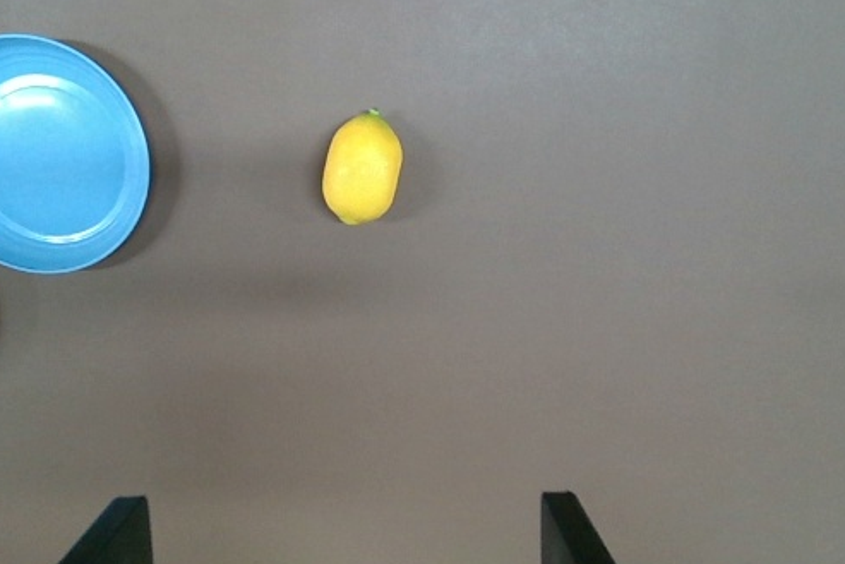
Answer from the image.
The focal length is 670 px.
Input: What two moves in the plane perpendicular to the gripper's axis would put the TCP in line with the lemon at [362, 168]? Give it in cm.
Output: left by 0.8 centimeters, then up by 9.0 centimeters
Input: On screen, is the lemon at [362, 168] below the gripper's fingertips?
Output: no
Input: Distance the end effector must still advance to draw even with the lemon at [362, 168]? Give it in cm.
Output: ~35.7 centimeters
